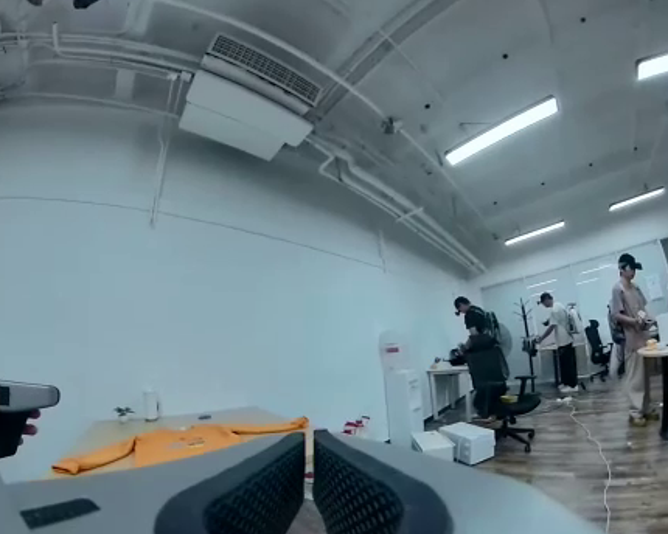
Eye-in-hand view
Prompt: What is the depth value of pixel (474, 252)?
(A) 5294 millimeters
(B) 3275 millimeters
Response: A

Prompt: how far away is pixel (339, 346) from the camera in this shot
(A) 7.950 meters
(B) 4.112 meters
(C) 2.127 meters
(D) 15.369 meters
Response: C

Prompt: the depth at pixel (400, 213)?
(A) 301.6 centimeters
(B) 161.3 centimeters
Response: A

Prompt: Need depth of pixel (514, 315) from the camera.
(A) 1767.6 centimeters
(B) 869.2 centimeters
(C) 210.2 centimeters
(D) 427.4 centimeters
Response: D

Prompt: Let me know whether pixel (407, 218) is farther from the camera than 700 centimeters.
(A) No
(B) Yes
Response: A

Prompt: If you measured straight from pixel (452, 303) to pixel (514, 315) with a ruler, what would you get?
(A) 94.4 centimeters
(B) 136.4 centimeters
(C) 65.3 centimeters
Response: B

